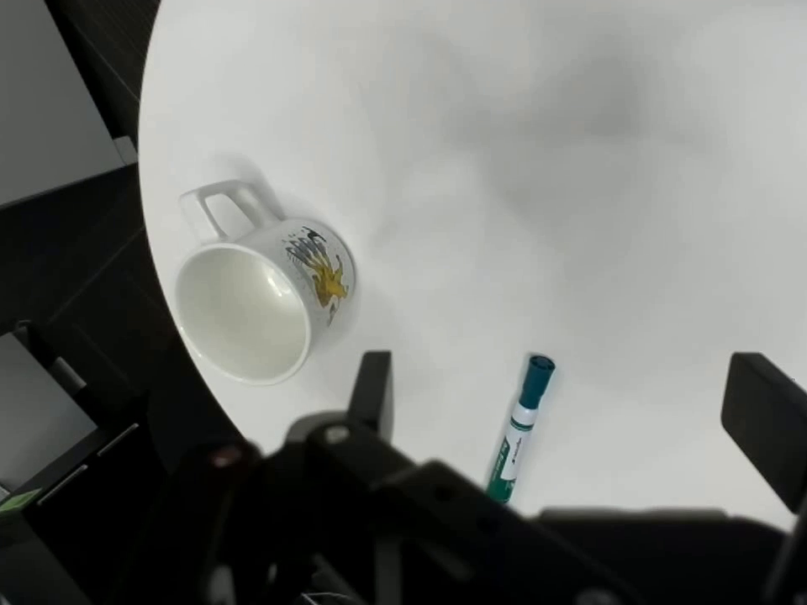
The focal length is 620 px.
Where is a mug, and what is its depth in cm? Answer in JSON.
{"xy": [236, 312], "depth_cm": 41.7}
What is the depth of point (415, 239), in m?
0.415
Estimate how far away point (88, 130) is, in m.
1.159
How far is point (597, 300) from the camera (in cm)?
39.6
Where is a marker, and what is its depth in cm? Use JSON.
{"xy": [539, 370], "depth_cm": 41.6}
